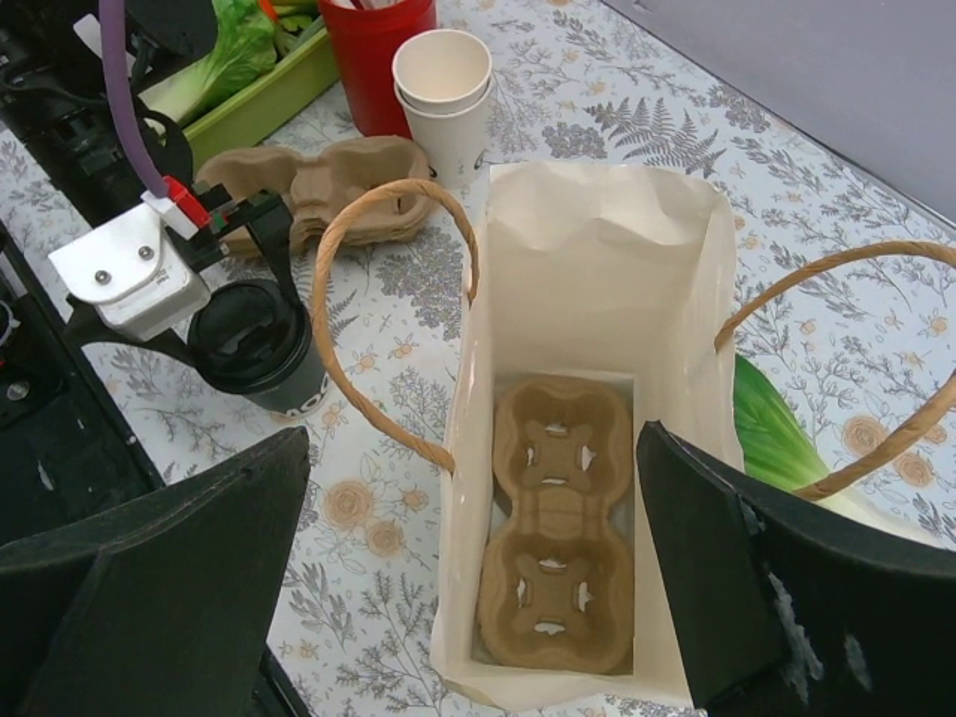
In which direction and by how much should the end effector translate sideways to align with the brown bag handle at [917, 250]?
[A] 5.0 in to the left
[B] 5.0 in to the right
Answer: B
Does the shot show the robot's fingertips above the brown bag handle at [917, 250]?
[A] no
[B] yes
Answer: A
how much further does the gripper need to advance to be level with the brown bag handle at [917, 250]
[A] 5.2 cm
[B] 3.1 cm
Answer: A
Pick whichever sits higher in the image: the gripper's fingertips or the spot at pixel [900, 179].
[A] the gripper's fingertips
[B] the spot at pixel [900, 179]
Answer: B
